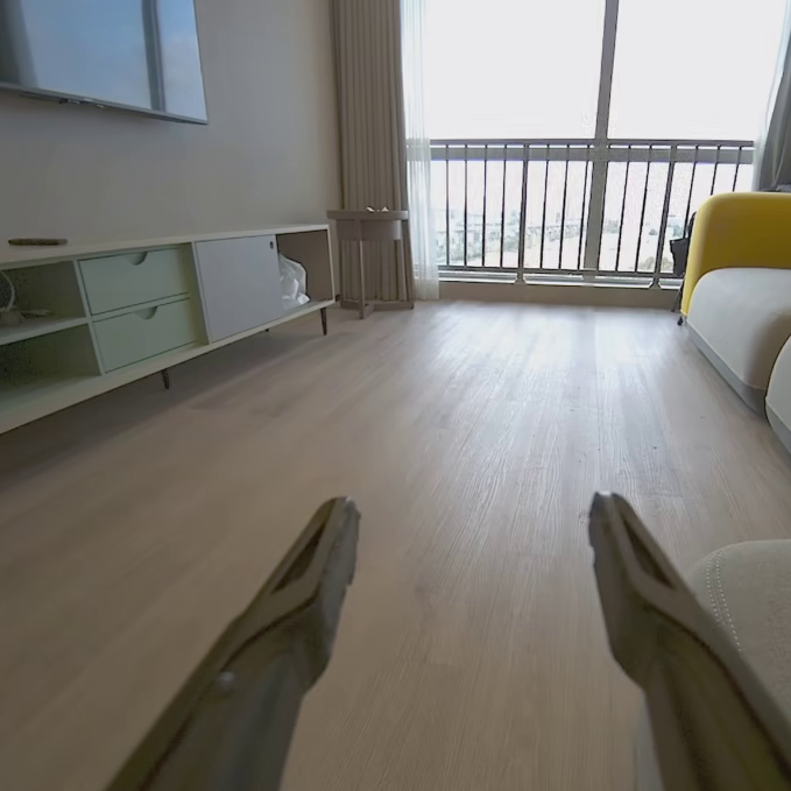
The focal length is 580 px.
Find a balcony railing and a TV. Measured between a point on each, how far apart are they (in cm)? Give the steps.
Balcony railing: pixel (555, 207), depth ≈ 362.1 cm
TV: pixel (104, 54), depth ≈ 173.4 cm
Gap in the image plane ≈ 168.0 cm
Depth gap = 362.1 − 173.4 = 188.7 cm
Straight-line distance = √(gap in the image plane² + depth gap²) = √(168.0² + 188.7²) = 252.6 cm
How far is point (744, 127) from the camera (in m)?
3.215
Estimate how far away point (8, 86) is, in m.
1.464
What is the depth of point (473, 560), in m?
1.063
